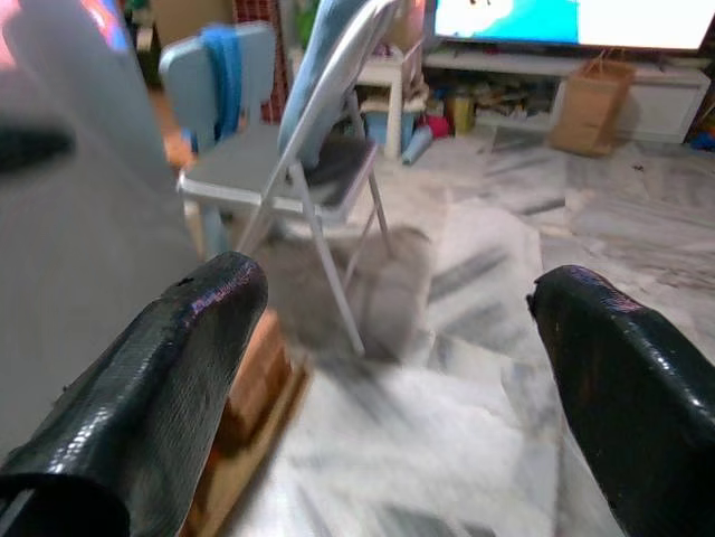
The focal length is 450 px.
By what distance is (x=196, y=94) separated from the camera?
102.3 centimetres

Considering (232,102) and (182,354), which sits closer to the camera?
(182,354)

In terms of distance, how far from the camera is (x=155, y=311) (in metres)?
0.071

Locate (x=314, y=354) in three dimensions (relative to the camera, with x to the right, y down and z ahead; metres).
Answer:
(-0.099, 0.222, 1.101)

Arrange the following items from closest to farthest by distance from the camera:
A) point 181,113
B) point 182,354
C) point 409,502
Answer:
point 182,354 → point 409,502 → point 181,113

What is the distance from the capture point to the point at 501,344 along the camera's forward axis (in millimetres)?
1123

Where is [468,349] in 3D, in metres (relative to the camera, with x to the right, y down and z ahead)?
(0.278, 0.213, 1.108)

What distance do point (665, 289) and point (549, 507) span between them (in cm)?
78.4

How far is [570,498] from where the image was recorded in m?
0.840

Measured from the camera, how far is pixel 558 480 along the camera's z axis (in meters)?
0.864

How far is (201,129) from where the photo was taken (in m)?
1.085

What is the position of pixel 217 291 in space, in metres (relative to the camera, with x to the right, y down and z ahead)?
(-0.024, 0.005, 0.080)

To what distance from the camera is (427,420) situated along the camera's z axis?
96.0 centimetres

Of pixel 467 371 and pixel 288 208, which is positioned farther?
pixel 467 371

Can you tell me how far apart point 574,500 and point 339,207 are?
0.713 meters

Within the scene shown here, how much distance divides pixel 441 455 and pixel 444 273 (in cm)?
56.9

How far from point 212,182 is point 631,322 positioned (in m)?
0.956

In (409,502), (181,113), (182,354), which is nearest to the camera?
(182,354)

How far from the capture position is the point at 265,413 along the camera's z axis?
93.1 cm

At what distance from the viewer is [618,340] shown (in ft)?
0.234

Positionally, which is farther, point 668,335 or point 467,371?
point 467,371

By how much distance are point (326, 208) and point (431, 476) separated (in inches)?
22.02

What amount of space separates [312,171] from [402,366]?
497mm
